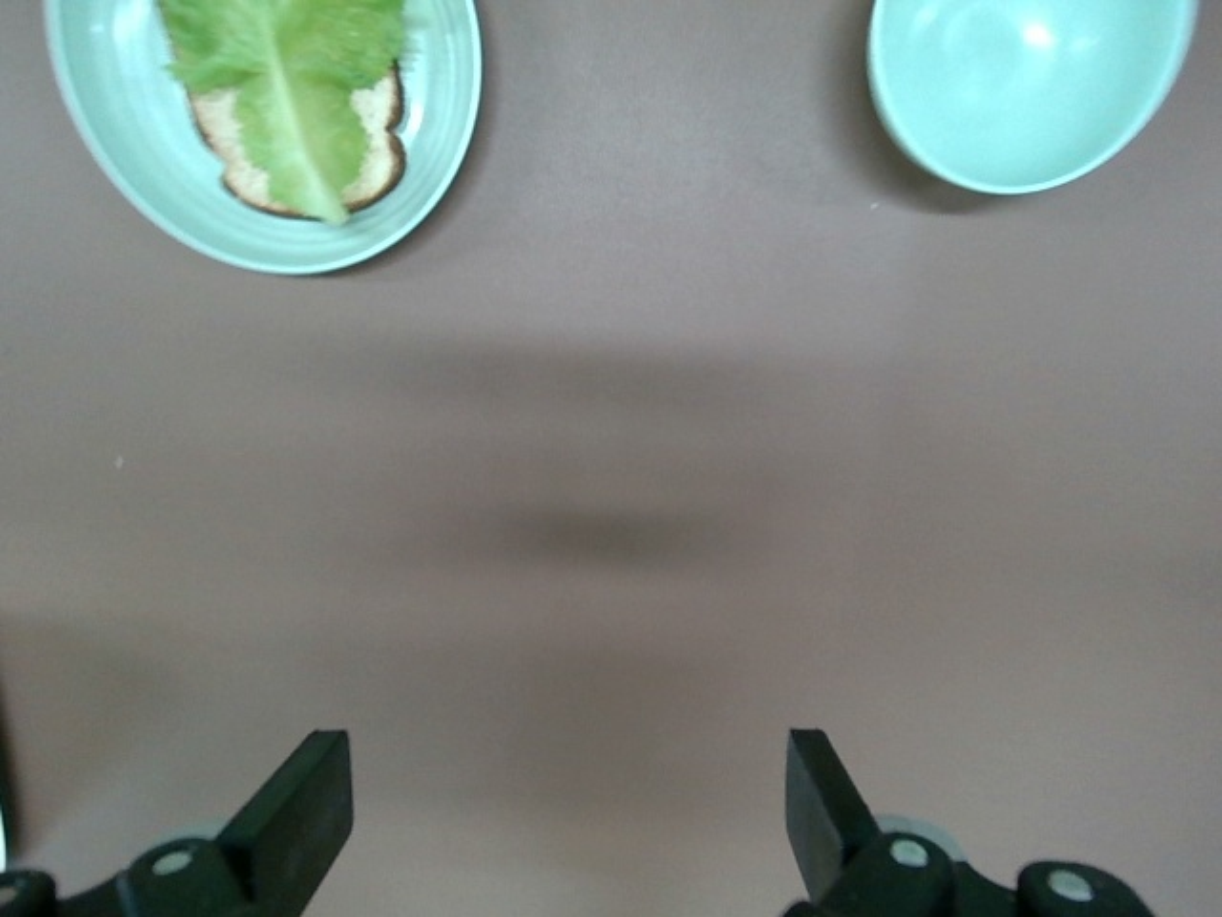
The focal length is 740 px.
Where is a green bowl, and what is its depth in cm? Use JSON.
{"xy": [1030, 88], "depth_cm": 35.4}
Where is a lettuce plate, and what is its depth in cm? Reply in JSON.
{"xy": [262, 130], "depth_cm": 34.3}
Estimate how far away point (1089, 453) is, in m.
0.42
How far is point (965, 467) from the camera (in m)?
0.42
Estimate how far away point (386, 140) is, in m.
0.36
